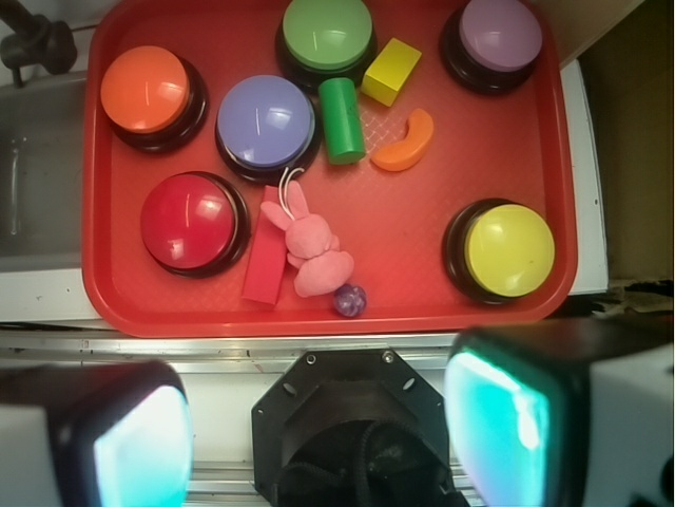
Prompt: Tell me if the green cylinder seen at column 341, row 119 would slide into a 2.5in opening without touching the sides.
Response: Yep

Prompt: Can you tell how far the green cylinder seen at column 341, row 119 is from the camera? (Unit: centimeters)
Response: About 26.7cm from the camera.

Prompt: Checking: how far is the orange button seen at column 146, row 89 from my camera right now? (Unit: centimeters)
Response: About 26.7cm.

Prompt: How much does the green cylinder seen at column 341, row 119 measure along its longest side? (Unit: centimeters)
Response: My estimate is 6.7cm.

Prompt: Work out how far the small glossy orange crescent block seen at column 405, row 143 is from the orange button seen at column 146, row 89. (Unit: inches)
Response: I get 8.4in.

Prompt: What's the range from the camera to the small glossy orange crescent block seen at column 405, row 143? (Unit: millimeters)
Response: That's 282mm.

